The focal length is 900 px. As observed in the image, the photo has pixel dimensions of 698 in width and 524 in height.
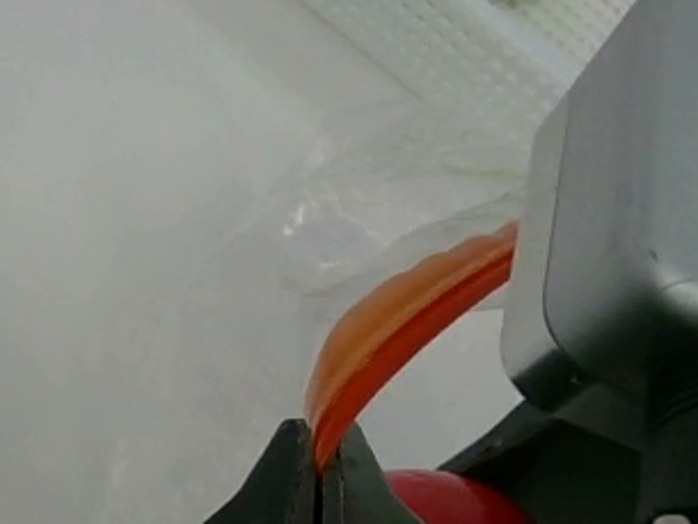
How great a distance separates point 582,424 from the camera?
0.087 m

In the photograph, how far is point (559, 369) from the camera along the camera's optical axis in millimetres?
80

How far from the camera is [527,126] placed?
1.508 feet

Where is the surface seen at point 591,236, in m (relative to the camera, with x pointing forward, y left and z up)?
(0.080, -0.021, 0.002)

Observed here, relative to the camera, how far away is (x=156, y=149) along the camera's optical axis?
1.418ft

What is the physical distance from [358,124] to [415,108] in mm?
40

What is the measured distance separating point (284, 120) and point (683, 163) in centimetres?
40.3

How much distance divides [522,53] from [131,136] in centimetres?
18.5

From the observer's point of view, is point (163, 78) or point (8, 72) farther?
point (163, 78)

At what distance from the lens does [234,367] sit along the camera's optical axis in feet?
1.310

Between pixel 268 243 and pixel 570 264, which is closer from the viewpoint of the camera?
pixel 570 264

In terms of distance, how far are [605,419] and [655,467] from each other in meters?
0.011

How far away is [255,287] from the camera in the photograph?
0.421 meters

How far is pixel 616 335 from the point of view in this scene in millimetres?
74

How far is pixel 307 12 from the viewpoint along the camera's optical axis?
507 mm

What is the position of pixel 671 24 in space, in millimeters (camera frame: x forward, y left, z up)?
(88, -31, 22)
